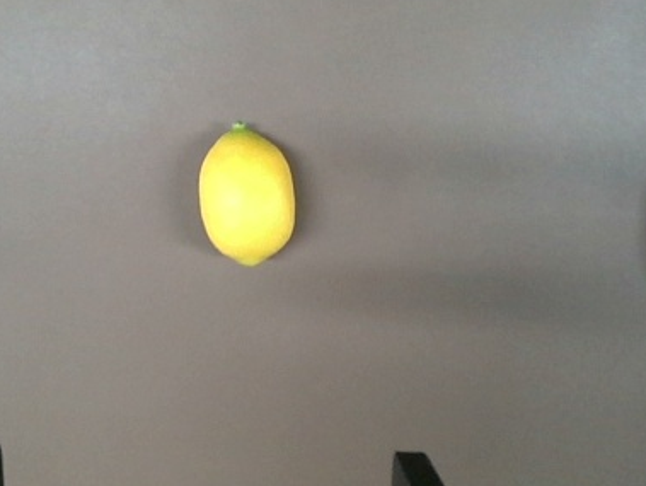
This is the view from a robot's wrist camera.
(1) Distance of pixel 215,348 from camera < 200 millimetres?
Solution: no
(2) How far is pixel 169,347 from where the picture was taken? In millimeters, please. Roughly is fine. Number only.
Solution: 485
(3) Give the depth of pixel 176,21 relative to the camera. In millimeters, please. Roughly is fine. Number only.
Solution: 437
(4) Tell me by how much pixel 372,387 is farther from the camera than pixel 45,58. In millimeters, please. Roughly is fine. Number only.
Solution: 73
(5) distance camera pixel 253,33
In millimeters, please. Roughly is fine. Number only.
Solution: 444
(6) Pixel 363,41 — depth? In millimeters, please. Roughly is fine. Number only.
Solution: 452
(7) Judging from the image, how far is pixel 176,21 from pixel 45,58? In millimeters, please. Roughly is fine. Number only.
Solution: 95
